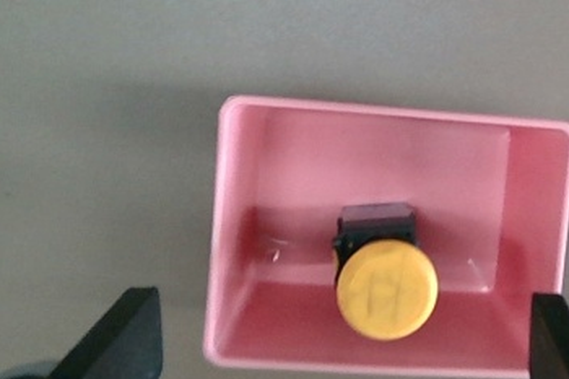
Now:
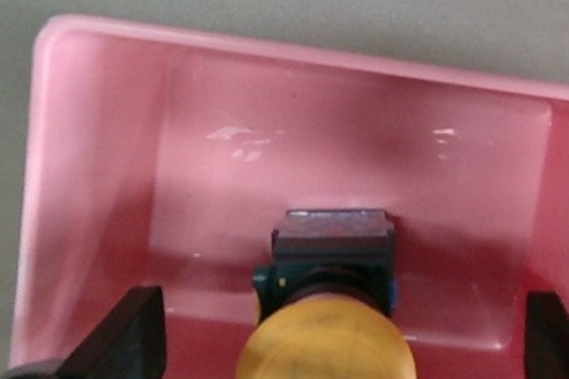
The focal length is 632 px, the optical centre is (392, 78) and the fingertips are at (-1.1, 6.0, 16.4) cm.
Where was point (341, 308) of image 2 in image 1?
[394, 246]
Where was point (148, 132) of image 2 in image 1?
[256, 162]
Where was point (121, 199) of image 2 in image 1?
[247, 206]
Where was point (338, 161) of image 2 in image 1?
[373, 174]
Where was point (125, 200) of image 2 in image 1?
[248, 207]
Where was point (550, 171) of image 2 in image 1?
[510, 172]
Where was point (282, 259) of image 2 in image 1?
[349, 231]
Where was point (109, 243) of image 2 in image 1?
[243, 233]
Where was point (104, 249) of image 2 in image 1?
[242, 237]
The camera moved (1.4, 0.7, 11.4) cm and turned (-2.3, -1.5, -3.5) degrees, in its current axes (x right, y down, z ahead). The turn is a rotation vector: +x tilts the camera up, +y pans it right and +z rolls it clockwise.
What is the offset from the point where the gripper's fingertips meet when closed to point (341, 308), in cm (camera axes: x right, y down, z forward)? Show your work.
Match in image 1: (394, 246)
Lens distortion: small
Corrected for the turn = (394, 246) rotated by (2.3, 1.5, 3.5) degrees = (401, 219)
Shift in y = 219 − 308 = -89 px
Pixels from centre = 219 − 78 = 141 px
Depth = (focal length × move down − pixels from centre × move ahead) ÷ shift = (632 × 0.7 − 141 × 11.4) ÷ (-89) = (442.4 − 1607.4) ÷ (-89) = -1165 ÷ (-89) = 13.1 cm
Right of the camera = (x − centre x) × depth ÷ focal length = (341 − 392) × 13.1 ÷ 632 = -1.1 cm
Down from the camera = (y − centre y) × depth ÷ focal length = (308 − 78) × 13.1 ÷ 632 = 4.8 cm
Offset = (right, down, depth) − fingertips = (-1.1, 4.8, 13.1) − (-1.1, 6.0, 16.4) = (0.0, -1.2, -3.3) cm
Between the fingers? maybe
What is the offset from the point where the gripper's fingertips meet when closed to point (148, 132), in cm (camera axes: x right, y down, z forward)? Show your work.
Match in image 1: (256, 162)
Lens distortion: small
Corrected for the turn = (256, 162) rotated by (2.3, 1.5, 3.5) degrees = (270, 128)
Shift in x = 270 − 148 = 122 px
Pixels from centre = 270 − 392 = -122 px
Depth = (focal length × move right − pixels from centre × move ahead) ÷ shift = (632 × 1.4 − (-122) × 11.4) ÷ 122 = (884.8 − (-1390.8)) ÷ 122 = 2275.6 ÷ 122 = 18.7 cm
Right of the camera = (x − centre x) × depth ÷ focal length = (148 − 392) × 18.7 ÷ 632 = -7.2 cm
Down from the camera = (y − centre y) × depth ÷ focal length = (132 − 78) × 18.7 ÷ 632 = 1.6 cm
Offset = (right, down, depth) − fingertips = (-7.2, 1.6, 18.7) − (-1.1, 6.0, 16.4) = (-6.1, -4.4, 2.3) cm
Between the fingers? no
